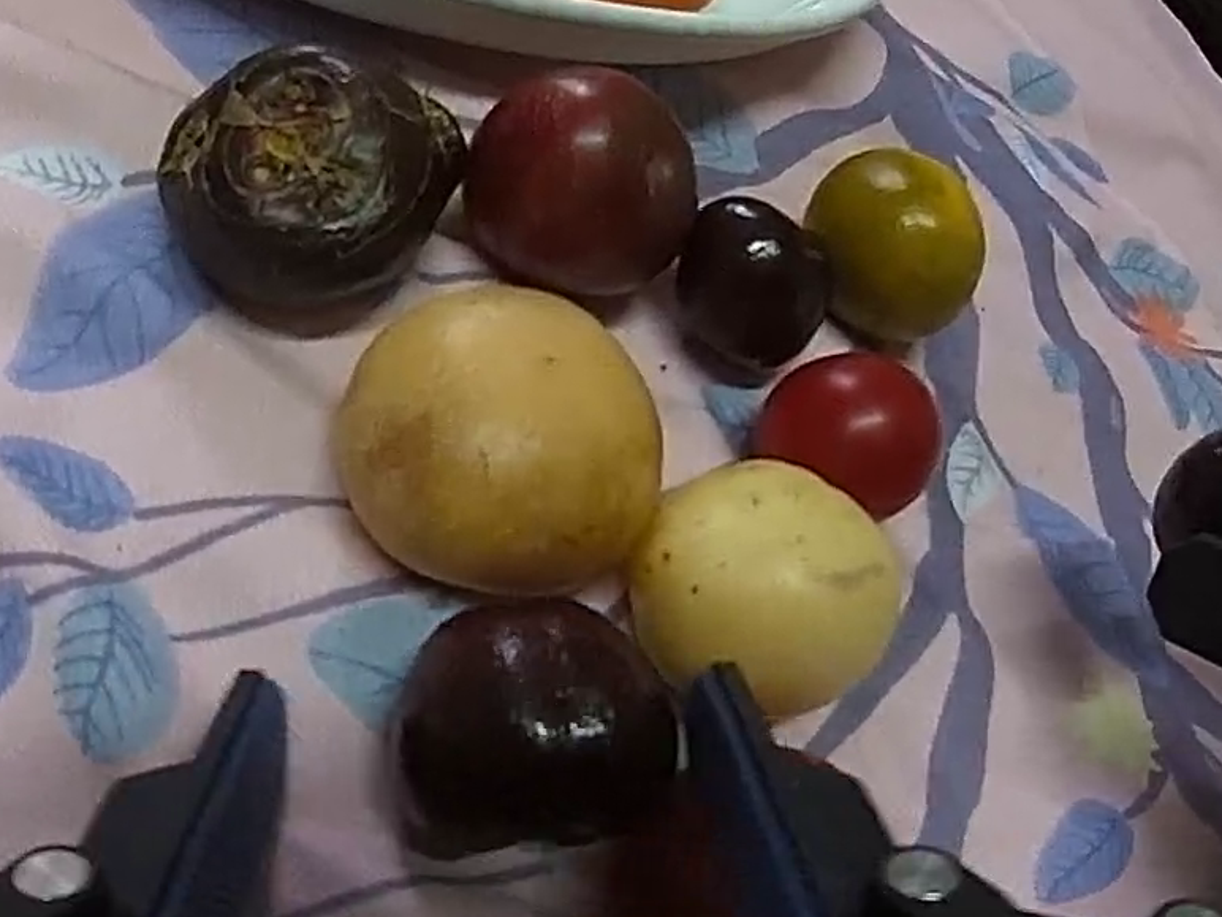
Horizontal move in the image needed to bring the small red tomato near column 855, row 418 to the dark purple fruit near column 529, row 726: left.
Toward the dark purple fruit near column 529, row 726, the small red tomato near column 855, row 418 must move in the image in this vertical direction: down.
